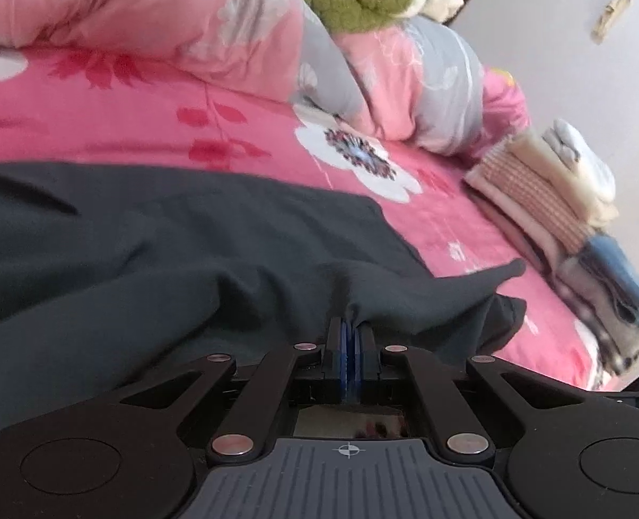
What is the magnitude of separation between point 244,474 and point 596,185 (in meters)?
0.776

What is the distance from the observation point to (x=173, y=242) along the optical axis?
0.758 feet

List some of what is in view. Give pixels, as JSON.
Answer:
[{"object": "dark garment", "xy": [148, 259]}]

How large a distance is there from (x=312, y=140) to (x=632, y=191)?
1379 millimetres

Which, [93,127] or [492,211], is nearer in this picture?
[93,127]

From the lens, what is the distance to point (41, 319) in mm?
131

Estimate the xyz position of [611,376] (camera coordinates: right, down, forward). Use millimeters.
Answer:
(498, 214, 535)

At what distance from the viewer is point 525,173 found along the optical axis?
68.3 centimetres

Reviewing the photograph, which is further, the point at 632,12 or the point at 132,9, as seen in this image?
the point at 632,12

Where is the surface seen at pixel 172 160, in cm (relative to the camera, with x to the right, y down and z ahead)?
(-12.9, -8.4, 32.4)

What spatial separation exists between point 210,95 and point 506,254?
533 mm

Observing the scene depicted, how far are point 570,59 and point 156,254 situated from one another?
186.9 centimetres

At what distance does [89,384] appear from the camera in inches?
5.07

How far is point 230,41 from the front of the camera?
44.6 centimetres

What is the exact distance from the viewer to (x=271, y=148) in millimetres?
453

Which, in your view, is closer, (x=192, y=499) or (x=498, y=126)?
(x=192, y=499)

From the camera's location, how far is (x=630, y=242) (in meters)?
1.197

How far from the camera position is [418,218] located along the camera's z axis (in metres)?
0.526
